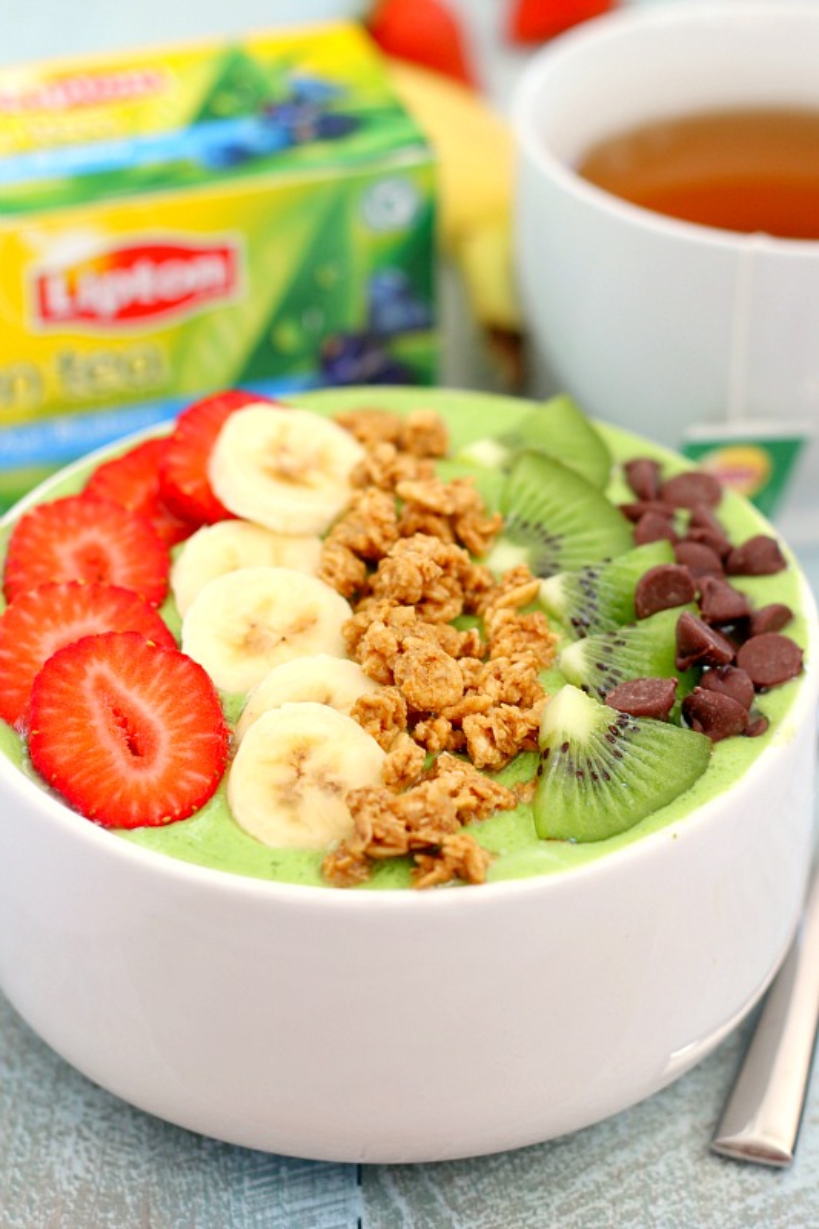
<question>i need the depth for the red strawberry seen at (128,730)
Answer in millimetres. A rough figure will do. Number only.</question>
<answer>408</answer>
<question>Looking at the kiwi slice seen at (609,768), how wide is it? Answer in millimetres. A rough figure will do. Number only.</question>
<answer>29</answer>
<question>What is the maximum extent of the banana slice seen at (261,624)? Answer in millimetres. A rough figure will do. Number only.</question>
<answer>30</answer>
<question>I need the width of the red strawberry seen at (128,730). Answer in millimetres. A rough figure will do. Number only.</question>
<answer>31</answer>
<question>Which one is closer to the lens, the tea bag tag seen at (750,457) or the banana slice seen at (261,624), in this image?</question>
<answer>banana slice</answer>
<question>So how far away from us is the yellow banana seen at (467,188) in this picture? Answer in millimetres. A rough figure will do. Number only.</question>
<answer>639</answer>
